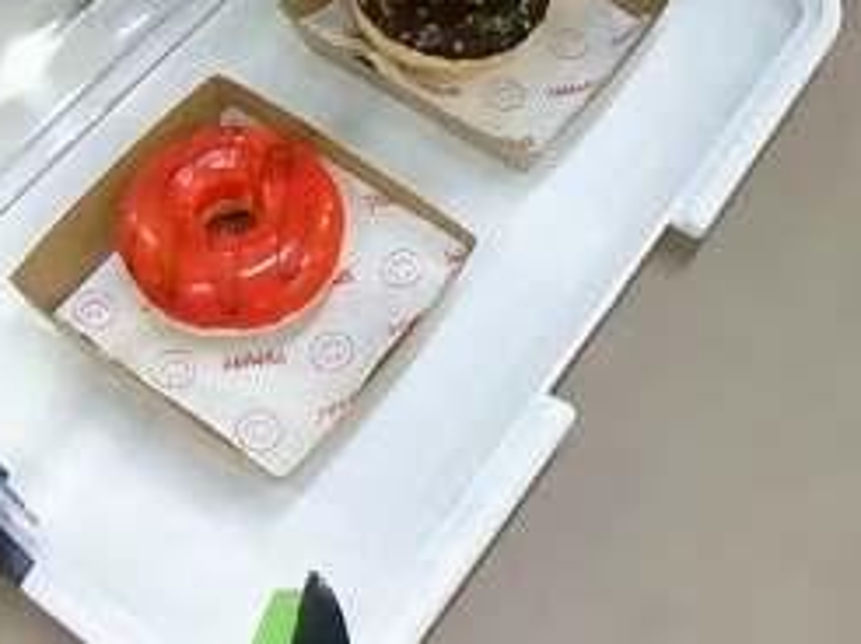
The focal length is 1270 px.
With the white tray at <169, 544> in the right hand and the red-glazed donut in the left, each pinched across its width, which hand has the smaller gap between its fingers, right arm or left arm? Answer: Left arm
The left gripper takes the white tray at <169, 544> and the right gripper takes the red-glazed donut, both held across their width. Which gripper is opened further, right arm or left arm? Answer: Left arm
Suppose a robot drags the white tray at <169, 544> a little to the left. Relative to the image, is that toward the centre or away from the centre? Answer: Away from the centre
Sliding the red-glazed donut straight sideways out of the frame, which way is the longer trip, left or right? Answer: Right
